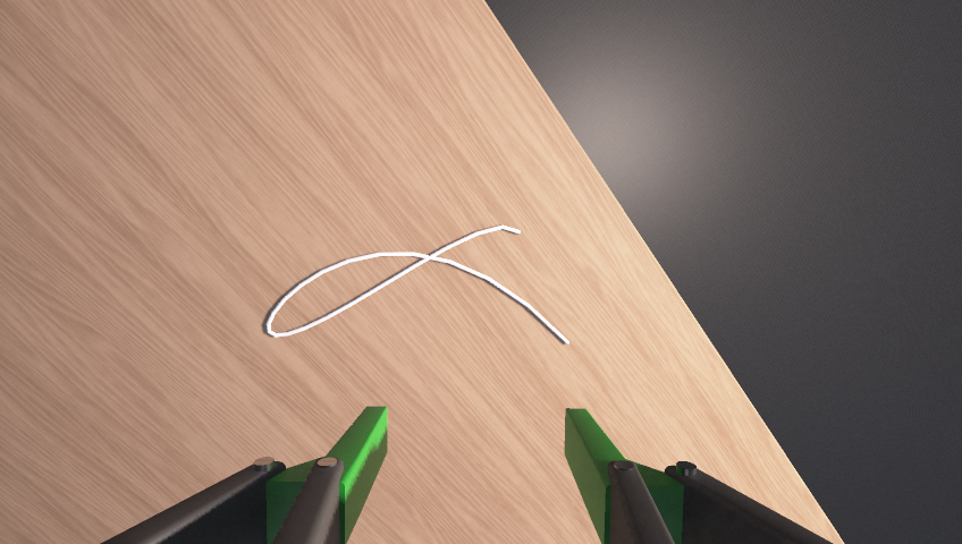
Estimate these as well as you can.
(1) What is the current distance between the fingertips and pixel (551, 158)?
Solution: 23.5 cm
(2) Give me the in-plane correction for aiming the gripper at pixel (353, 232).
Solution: left: 8.8 cm and up: 7.1 cm
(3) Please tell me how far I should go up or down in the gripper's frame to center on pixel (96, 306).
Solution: up: 2.1 cm
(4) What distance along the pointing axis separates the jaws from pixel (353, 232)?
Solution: 18.2 cm
